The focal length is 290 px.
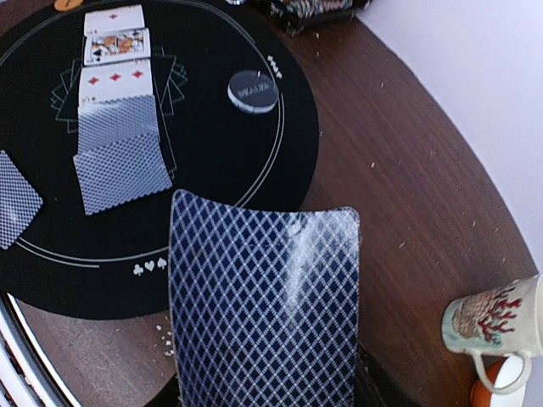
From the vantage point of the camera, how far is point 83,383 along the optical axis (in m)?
0.17

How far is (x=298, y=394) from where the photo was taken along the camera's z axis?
6.9 cm

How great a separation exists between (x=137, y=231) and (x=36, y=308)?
0.389ft

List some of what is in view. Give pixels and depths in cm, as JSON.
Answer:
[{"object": "deck", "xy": [263, 309], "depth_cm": 7.4}]

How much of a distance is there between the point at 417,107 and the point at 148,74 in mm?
435

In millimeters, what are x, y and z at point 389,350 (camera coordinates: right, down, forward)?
(125, 164, 270)

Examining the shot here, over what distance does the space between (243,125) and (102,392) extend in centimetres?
29.6

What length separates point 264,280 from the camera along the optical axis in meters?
0.08

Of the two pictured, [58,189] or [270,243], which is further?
[58,189]

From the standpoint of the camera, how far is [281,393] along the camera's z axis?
0.225 ft

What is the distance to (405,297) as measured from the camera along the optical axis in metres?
0.30

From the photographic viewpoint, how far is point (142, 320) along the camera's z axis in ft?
0.68

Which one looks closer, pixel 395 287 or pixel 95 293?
pixel 95 293

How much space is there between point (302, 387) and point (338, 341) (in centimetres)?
1.7

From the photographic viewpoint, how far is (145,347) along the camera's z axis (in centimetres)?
20.0

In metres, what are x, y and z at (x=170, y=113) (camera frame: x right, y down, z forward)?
(-0.110, -0.093, 0.282)

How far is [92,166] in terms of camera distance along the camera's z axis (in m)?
0.23

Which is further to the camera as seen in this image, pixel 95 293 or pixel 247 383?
pixel 95 293
